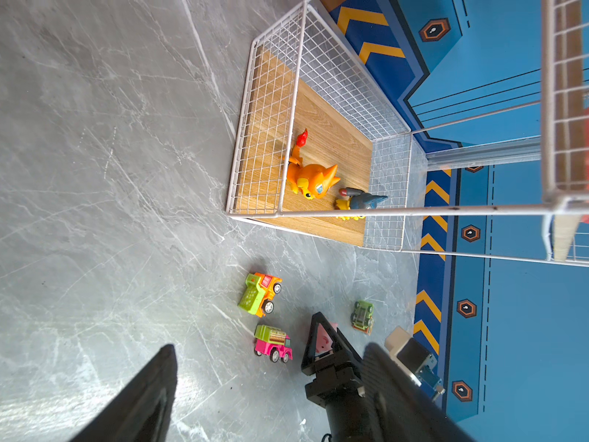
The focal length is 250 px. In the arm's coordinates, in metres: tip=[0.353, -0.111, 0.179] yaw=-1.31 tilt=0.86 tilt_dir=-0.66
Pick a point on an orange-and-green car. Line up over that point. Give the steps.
Orange-and-green car: at (259, 293)
Going straight down, the gripper lands at: (137, 281)
Error right in the picture ≈ 0.116 m
Error up in the picture ≈ -0.026 m
Picture right, in the arm's axes = (cos(yaw), sin(yaw)) = (cos(-1.31), sin(-1.31)) = (0.258, -0.966)
Picture up, in the arm's axes = (-sin(yaw), cos(yaw)) = (0.966, 0.258)
Move = error right × picture right + error up × picture up = 0.116 × (0.258, -0.966) + (-0.026) × (0.966, 0.258) = (0.005, -0.119) m
Target = tip + move = (0.353, -0.111) + (0.005, -0.119) = (0.358, -0.230) m
Length of the move = √(0.005² + (-0.119)²) = 0.119 m
Already lined up (within 0.02 m)? 0.119 ≥ 0.02, so no
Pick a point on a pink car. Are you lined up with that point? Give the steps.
Pink car: at (273, 343)
Going straight down, the gripper lands at: (137, 281)
Error right in the picture ≈ 0.139 m
Error up in the picture ≈ -0.085 m
Picture right, in the arm's axes = (cos(yaw), sin(yaw)) = (cos(-1.31), sin(-1.31)) = (0.258, -0.966)
Picture up, in the arm's axes = (-sin(yaw), cos(yaw)) = (0.966, 0.258)
Move = error right × picture right + error up × picture up = 0.139 × (0.258, -0.966) + (-0.085) × (0.966, 0.258) = (-0.046, -0.156) m
Target = tip + move = (0.353, -0.111) + (-0.046, -0.156) = (0.307, -0.267) m
Length of the move = √((-0.046)² + (-0.156)²) = 0.163 m
Lined up (within 0.02 m)? 0.163 ≥ 0.02, so no
